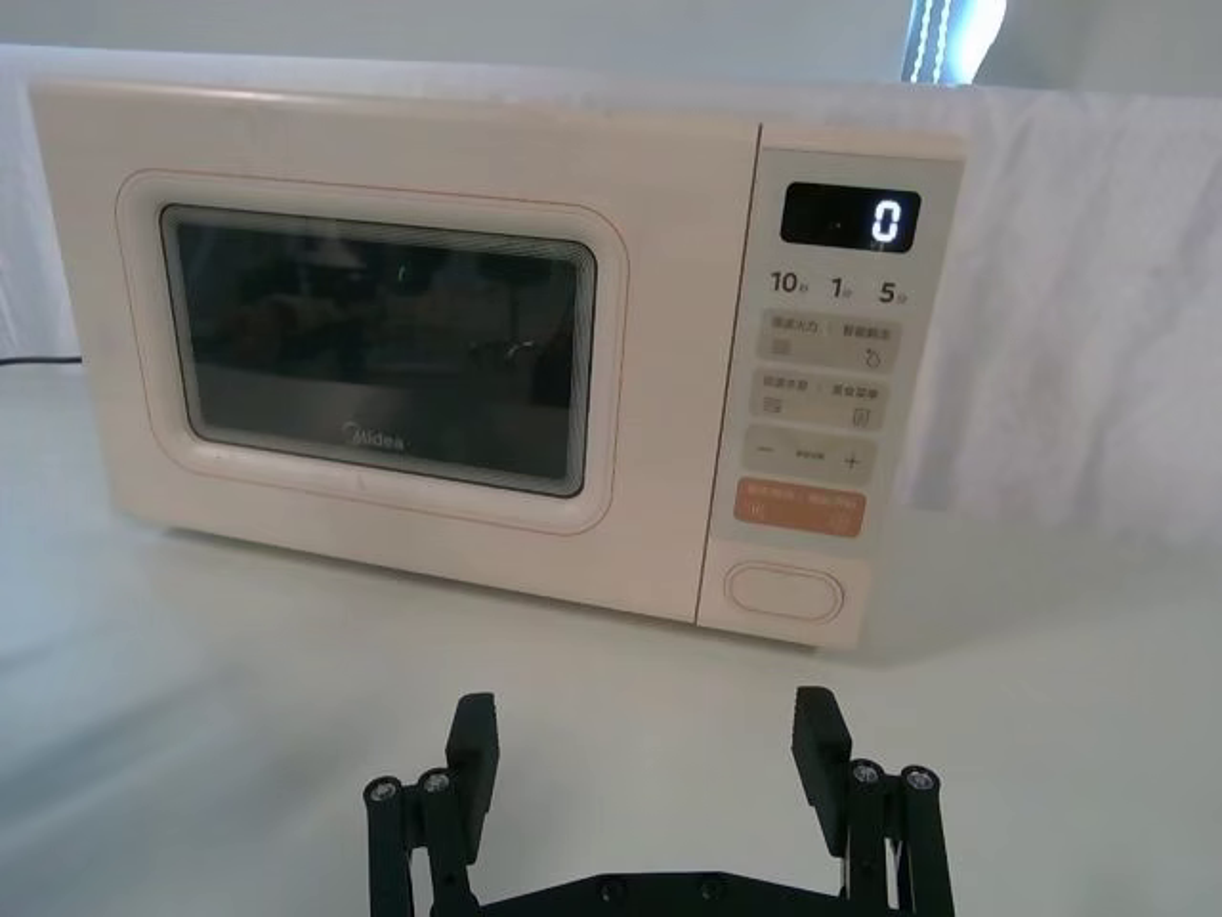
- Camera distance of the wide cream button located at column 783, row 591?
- 0.369 m
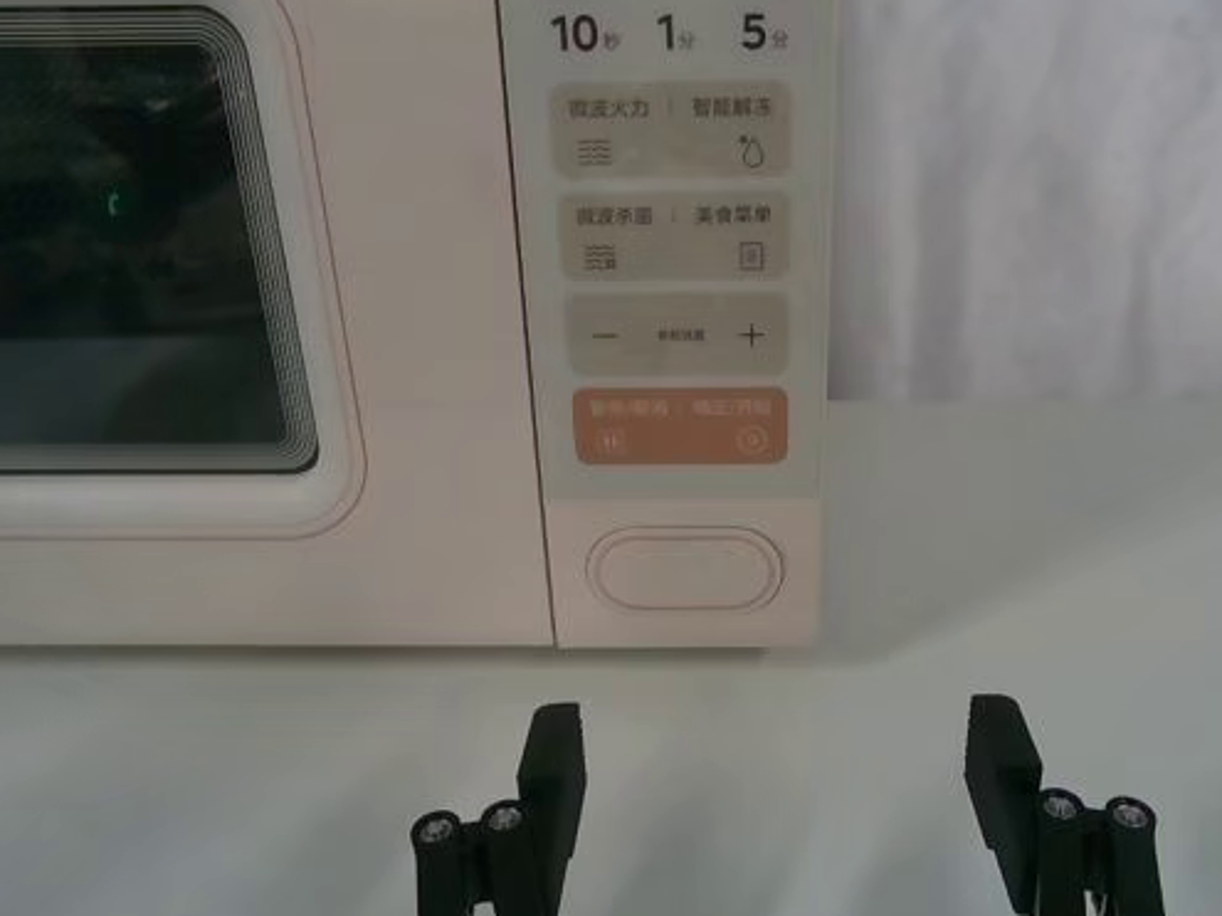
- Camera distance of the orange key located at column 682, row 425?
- 0.267 m
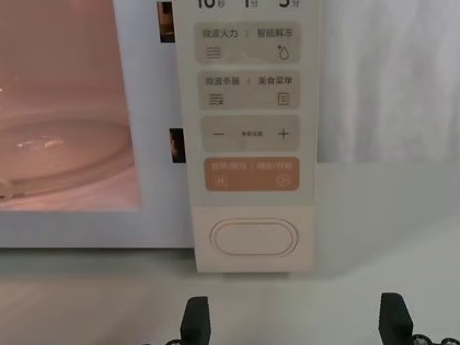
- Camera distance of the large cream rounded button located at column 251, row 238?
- 0.286 m
